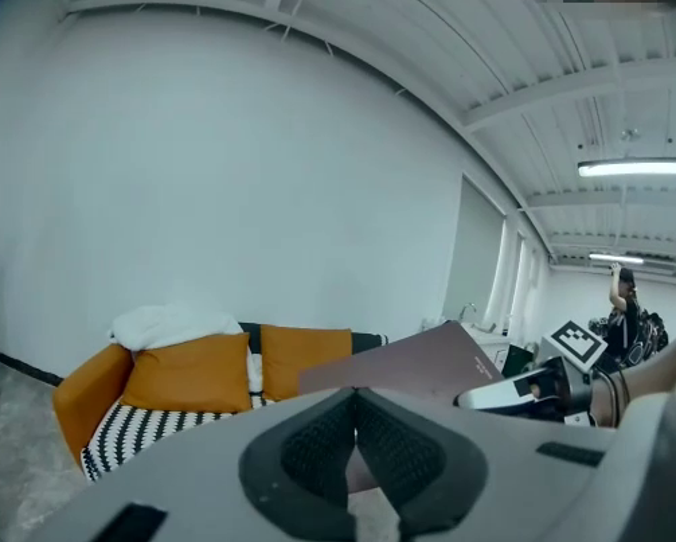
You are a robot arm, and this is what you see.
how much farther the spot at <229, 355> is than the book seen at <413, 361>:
0.59 meters
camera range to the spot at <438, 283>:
1.80 meters
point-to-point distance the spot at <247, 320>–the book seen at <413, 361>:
1.04 meters
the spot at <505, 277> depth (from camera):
2.65 meters
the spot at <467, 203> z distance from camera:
2.12 meters
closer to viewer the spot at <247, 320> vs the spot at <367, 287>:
The spot at <247, 320>
